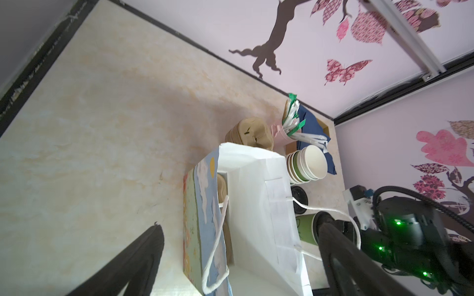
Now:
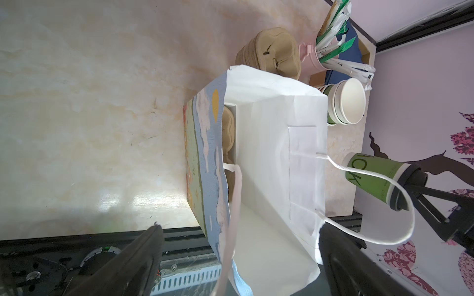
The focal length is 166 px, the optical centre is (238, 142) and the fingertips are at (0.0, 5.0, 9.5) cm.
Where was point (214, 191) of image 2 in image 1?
[212, 237]
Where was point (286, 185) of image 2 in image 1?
[271, 231]
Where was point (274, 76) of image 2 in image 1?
[248, 147]
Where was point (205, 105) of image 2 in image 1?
[204, 170]
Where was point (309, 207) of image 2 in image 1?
[290, 244]
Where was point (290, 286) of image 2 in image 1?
out of view
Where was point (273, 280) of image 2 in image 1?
out of view
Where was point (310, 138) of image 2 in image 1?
[280, 186]
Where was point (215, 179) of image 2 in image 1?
[212, 226]
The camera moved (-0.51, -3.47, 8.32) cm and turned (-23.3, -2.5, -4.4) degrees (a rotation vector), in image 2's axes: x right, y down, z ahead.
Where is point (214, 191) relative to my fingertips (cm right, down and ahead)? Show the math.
In image 1: (212, 237)
Lens distortion: small, but non-square pixels can throw off triangulation
Depth by eye: about 18.8 cm
Right of the camera: about -2.7 cm
Down from the camera: about 5.2 cm
From the fingertips = (right, down, depth) - fingertips = (-2.7, 5.2, 18.8) - (0.0, 5.0, 9.5) = (-2.7, 0.2, 9.3) cm
Would the fingertips close on that exact spot? no
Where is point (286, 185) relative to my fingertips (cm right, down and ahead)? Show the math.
In image 1: (271, 231)
Lens distortion: small, but non-square pixels can throw off triangulation
Depth by eye: about 24.2 cm
Right of the camera: about 7.0 cm
Down from the camera: about 6.0 cm
From the fingertips = (right, down, depth) - fingertips = (7.0, 6.0, 24.2) - (0.0, 5.0, 9.5) = (7.0, 1.0, 14.7) cm
Would the fingertips close on that exact spot? no
